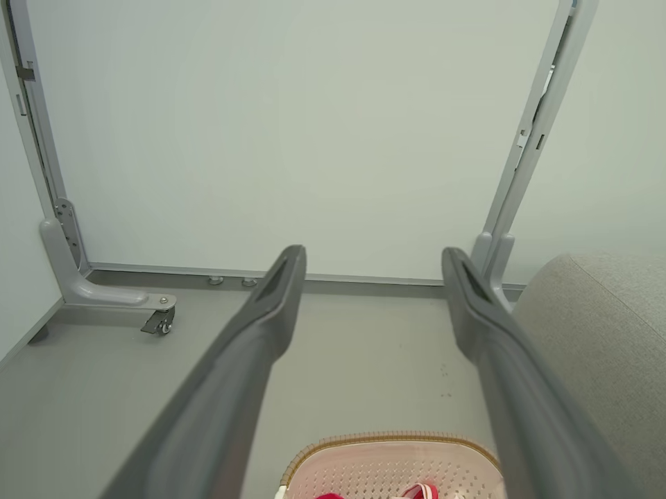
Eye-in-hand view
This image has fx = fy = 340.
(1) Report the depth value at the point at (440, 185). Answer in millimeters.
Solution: 769 mm
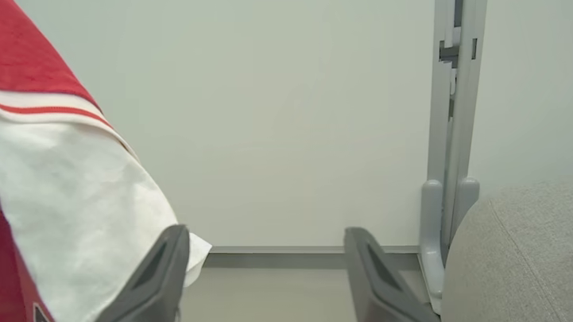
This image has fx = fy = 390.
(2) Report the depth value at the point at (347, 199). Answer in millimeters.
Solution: 856 mm
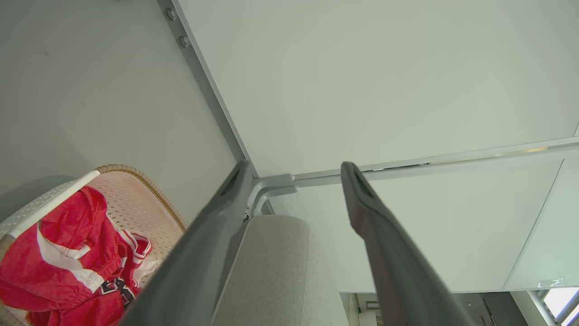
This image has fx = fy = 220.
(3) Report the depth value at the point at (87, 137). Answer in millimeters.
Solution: 430 mm
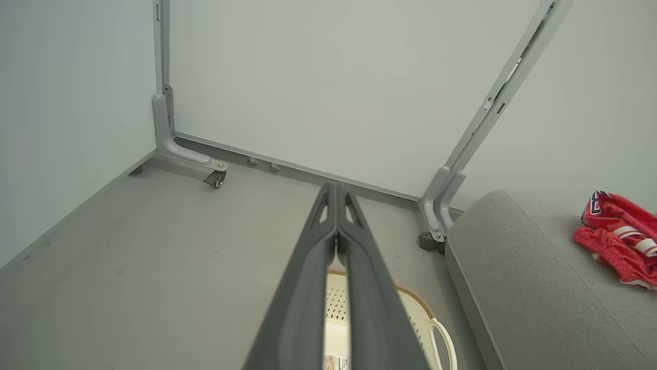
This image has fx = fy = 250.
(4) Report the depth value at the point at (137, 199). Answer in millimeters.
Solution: 678 mm
